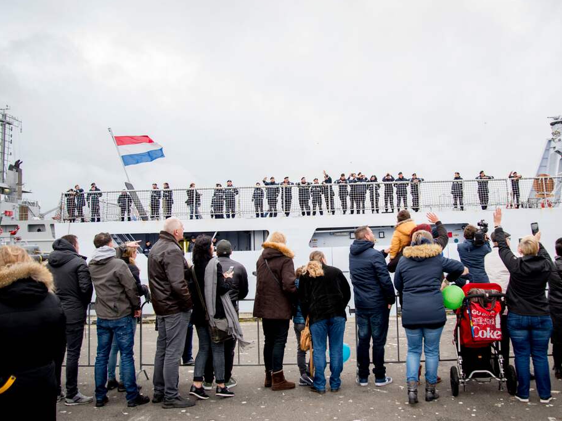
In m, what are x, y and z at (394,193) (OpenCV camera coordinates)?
(3.58, -0.53, 13.19)

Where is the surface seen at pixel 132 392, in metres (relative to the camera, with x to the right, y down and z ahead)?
(-1.60, 1.98, 4.84)

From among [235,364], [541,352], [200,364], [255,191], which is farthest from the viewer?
[255,191]

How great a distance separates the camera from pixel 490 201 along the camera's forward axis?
42.6 ft

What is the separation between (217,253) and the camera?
17.5 ft

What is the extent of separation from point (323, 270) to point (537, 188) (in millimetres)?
12087

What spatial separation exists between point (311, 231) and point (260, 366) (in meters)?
7.16

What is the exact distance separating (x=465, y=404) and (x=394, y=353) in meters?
2.32

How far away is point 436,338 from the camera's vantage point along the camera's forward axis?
4407mm

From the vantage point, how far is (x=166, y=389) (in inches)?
186

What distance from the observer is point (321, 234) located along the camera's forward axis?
45.1ft

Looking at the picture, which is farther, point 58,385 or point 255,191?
point 255,191

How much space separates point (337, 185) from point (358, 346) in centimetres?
831

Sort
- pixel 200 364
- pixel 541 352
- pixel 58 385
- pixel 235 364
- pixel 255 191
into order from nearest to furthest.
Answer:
pixel 58 385
pixel 541 352
pixel 200 364
pixel 235 364
pixel 255 191

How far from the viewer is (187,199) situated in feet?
45.0

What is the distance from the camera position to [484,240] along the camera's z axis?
5.67 metres

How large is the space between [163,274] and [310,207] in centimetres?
906

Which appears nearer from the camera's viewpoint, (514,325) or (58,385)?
(58,385)

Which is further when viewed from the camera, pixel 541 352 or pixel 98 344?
pixel 98 344

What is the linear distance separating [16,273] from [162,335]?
2335 millimetres

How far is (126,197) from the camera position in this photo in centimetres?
1409

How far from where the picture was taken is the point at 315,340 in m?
4.99

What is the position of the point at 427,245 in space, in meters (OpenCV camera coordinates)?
(1.57, 0.38, 4.44)
